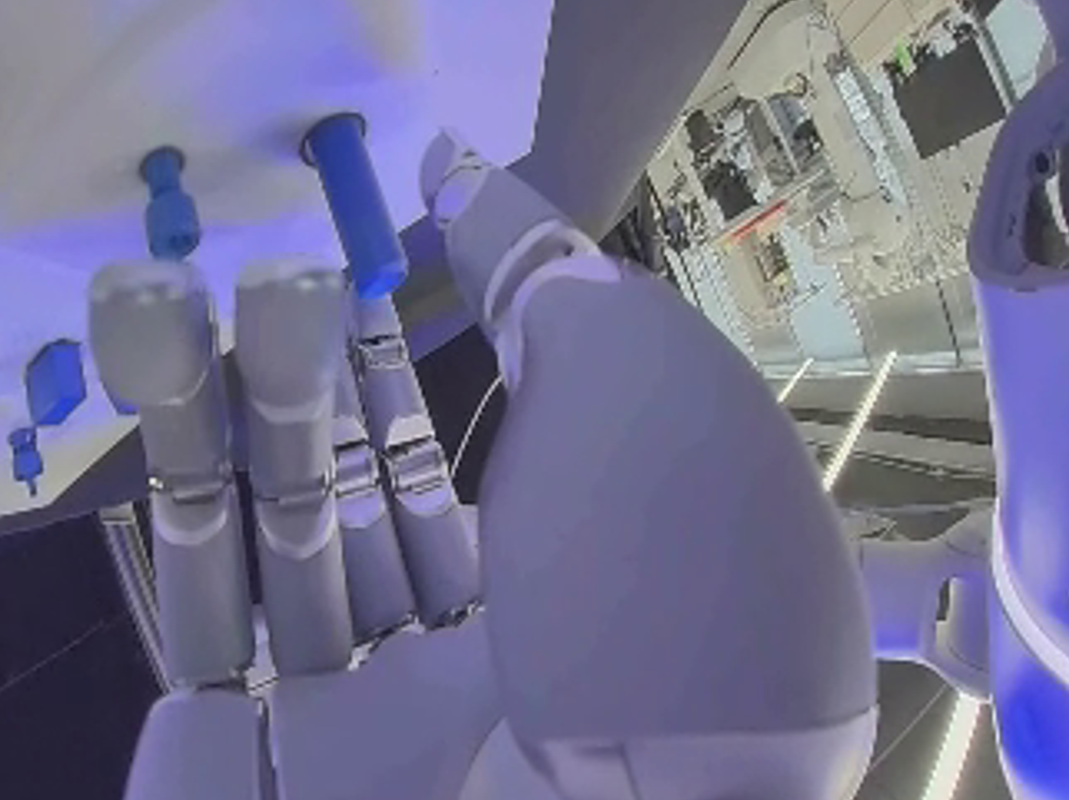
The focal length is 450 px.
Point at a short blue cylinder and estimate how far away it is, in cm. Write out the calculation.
Location: (336, 151)
Opposite edges: (327, 117), (385, 294)
Size in pixels = sqrt((385 - 327)^2 + (294 - 117)^2) = 186 px
True size: about 4.8 cm
Depth = focal length * true size / size in pixels = 450 * 4.8 / 186 = 11.6 cm
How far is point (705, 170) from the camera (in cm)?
284.7
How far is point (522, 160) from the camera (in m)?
0.251
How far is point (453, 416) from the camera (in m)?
0.685
